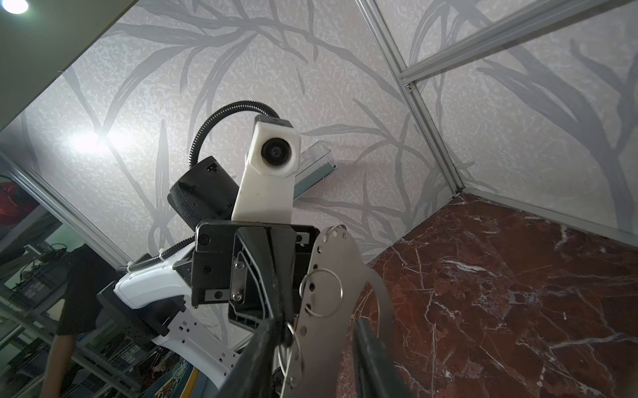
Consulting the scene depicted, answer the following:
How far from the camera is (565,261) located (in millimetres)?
414

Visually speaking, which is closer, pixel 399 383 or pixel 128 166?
pixel 399 383

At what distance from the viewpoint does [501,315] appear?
0.411m

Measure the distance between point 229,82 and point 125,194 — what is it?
1.480 ft

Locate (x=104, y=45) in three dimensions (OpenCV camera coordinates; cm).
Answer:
(-53.9, -38.2, 58.6)

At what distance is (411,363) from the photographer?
446 millimetres

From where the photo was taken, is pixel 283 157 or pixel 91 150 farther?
pixel 91 150

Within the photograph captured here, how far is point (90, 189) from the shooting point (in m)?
0.670

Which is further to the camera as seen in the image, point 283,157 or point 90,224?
point 90,224

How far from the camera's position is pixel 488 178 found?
2.093 feet

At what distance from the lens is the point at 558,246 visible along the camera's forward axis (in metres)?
0.438

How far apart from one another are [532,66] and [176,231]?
937 mm

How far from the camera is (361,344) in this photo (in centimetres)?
7.8

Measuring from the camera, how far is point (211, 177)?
235mm

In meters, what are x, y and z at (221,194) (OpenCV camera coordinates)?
(-0.094, -0.006, 0.236)

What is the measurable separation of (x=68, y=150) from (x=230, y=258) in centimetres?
80.0

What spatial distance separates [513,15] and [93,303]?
2.665 ft

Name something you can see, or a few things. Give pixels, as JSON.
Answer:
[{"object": "silvery half-oval keyring", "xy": [331, 275]}]
